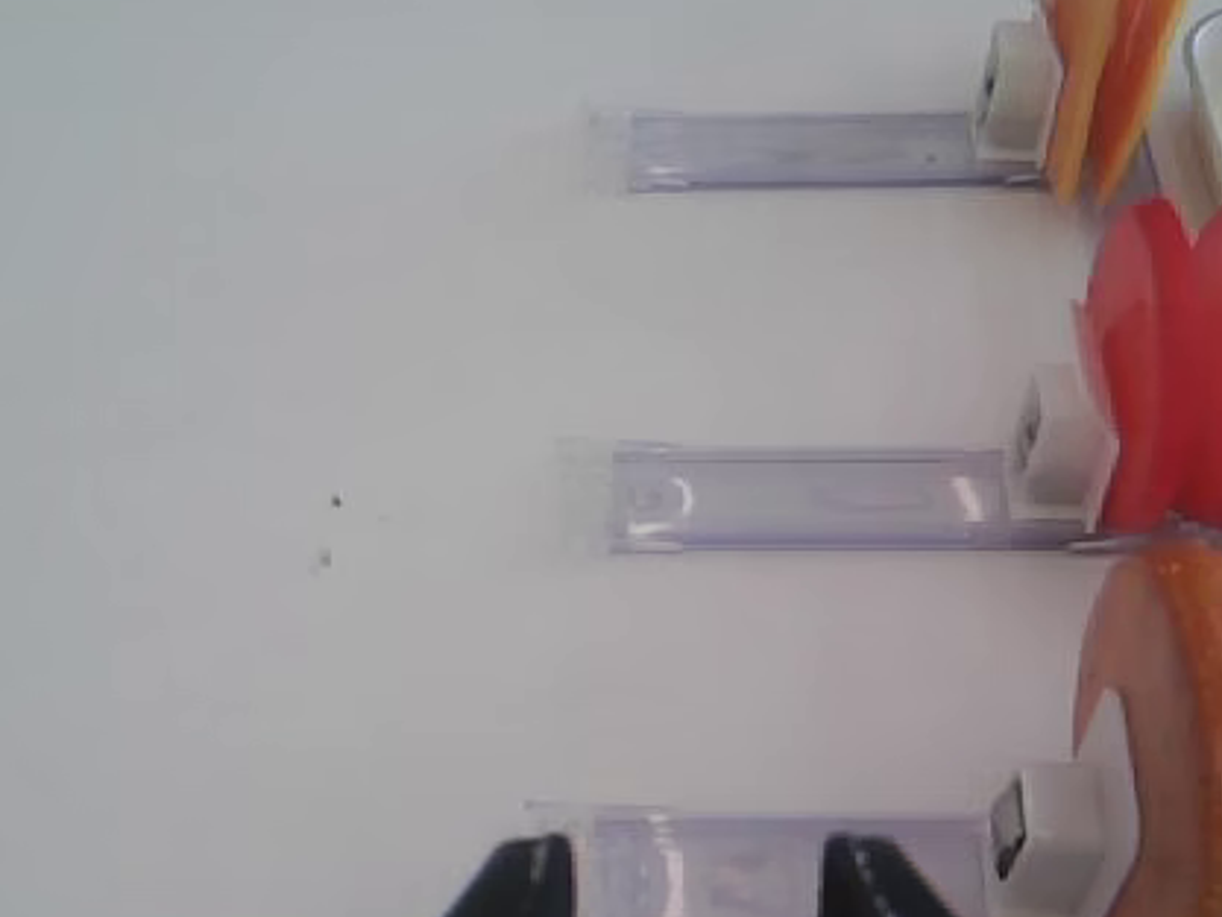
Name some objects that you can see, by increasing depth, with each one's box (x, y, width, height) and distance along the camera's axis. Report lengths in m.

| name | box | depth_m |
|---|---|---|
| red toy tomato slice | [1084, 199, 112, 334] | 0.339 |
| clear plastic rail | [604, 442, 536, 112] | 0.399 |
| clear plastic rail | [598, 111, 445, 82] | 0.487 |

